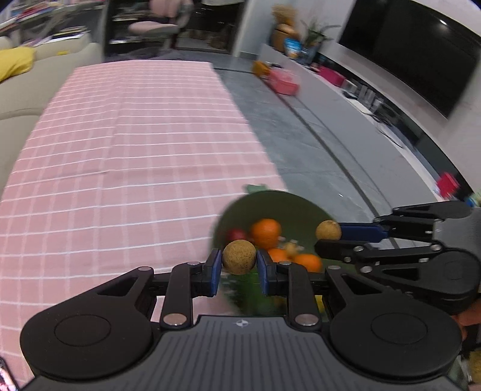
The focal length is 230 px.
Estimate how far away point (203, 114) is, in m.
0.553
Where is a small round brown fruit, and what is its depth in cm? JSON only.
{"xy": [238, 257], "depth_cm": 14.5}
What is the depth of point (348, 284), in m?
0.085
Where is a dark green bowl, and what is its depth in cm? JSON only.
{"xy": [288, 204], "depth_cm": 32.6}
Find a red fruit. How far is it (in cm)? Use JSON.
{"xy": [237, 233], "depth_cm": 29.9}
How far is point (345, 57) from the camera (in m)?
1.595
